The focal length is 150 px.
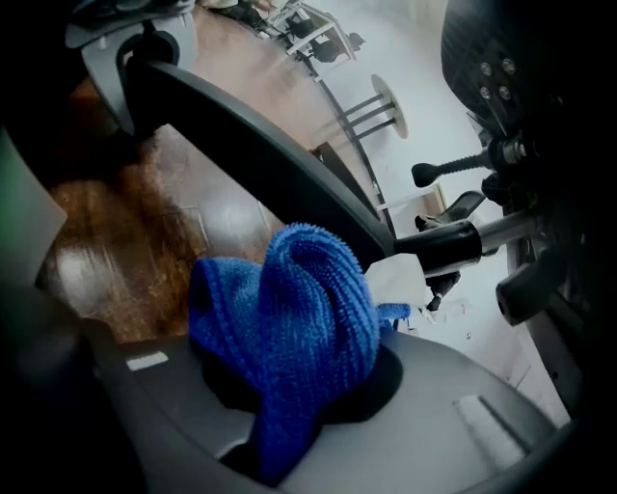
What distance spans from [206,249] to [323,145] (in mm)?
361

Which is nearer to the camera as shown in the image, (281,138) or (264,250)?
(281,138)

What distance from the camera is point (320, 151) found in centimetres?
33.4

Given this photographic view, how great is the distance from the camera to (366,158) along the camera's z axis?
2.088m

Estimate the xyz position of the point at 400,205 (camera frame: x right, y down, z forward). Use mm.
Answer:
(1528, -608, 2068)

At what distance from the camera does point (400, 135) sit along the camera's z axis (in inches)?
64.62

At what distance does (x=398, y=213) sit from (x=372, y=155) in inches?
40.66

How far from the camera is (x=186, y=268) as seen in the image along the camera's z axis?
0.131 m

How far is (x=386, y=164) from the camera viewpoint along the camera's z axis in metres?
2.000

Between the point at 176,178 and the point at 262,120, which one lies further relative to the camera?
the point at 176,178

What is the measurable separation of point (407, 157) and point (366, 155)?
0.647m

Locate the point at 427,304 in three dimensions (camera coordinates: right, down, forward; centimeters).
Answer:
(98.5, 48.9, 92.5)

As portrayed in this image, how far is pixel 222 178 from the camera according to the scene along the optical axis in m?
0.191

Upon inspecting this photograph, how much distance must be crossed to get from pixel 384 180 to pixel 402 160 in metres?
0.440

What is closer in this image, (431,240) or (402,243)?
(431,240)

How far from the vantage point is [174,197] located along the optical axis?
13.3cm

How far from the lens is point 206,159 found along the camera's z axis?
173 millimetres
